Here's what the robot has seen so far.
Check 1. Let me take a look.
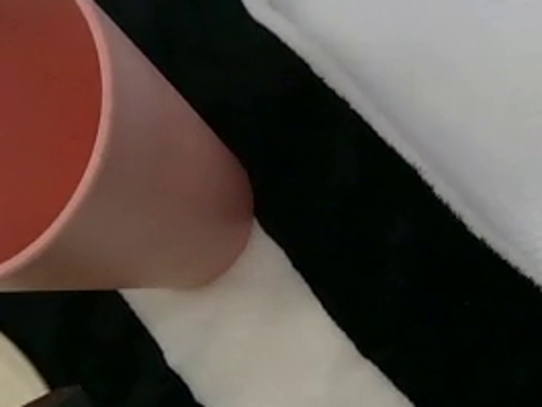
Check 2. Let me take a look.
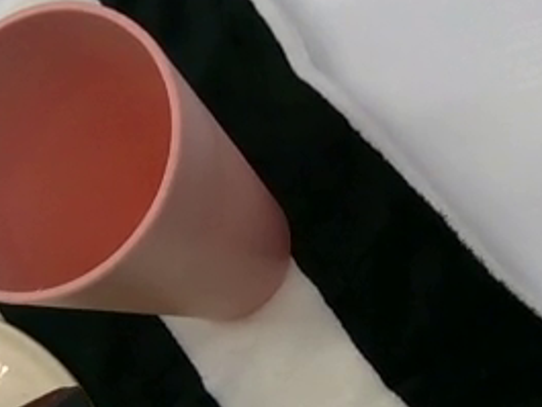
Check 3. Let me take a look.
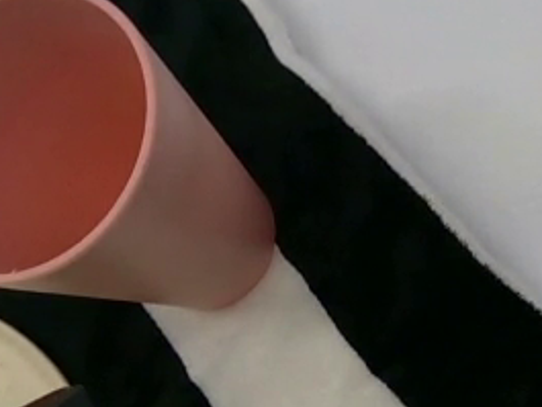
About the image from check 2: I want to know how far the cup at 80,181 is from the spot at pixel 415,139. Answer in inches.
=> roughly 5.2 in
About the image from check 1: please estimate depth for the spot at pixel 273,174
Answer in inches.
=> roughly 12.1 in
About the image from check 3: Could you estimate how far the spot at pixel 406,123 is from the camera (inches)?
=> roughly 13.0 in
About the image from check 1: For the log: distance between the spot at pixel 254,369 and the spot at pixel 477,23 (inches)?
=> roughly 5.9 in
